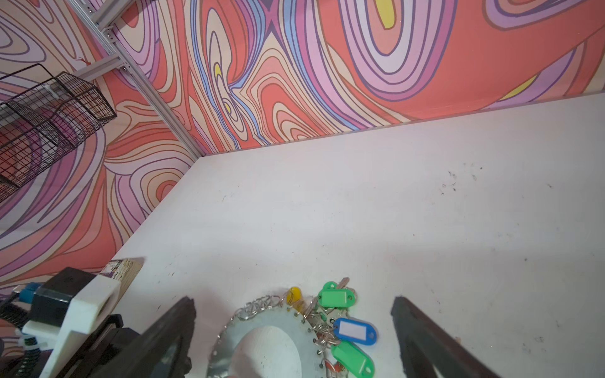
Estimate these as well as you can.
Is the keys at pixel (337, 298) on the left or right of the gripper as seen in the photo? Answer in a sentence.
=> With the gripper as reference, the keys at pixel (337, 298) sits to the right.
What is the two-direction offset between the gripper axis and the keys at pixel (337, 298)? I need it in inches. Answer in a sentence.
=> It's 2.4 inches right and 6.5 inches down in the gripper's frame.
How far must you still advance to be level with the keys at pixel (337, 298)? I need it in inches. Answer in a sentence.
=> Measured along the approach axis, the fingertips are short of the keys at pixel (337, 298) by 5.2 inches.
